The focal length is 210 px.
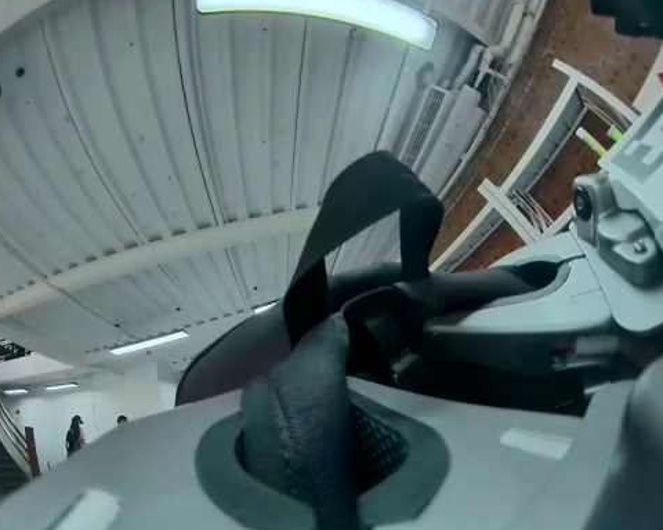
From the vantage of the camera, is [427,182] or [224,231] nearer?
[224,231]

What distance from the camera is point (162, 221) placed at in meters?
1.471

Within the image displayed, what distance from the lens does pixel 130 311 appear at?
2076mm

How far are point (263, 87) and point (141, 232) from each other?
1567 mm

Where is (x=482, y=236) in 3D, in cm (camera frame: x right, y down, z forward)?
(164.0, -31.3, 202.4)

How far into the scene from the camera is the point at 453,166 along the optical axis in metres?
2.021

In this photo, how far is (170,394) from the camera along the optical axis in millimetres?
3534

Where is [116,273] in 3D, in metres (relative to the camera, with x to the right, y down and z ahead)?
(-1.993, 0.068, 1.375)

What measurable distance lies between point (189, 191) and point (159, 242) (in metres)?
0.615

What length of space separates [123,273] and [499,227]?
3.734 metres

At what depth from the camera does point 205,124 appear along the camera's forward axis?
1094 millimetres

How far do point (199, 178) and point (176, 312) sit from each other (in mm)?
2280

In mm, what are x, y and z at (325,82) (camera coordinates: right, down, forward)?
(-17, -1293, 1208)

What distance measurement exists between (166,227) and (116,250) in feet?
1.943

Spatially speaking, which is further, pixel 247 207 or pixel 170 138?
pixel 247 207

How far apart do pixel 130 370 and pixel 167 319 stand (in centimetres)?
245.1

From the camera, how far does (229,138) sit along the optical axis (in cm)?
125.8

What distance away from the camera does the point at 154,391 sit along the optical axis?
3.120 meters

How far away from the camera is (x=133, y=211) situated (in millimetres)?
1252

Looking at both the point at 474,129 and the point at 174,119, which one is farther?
the point at 474,129

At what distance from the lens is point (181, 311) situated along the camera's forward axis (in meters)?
2.652

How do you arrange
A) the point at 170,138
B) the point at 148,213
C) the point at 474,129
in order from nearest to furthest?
1. the point at 170,138
2. the point at 148,213
3. the point at 474,129

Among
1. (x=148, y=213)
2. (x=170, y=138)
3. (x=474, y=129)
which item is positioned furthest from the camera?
(x=474, y=129)
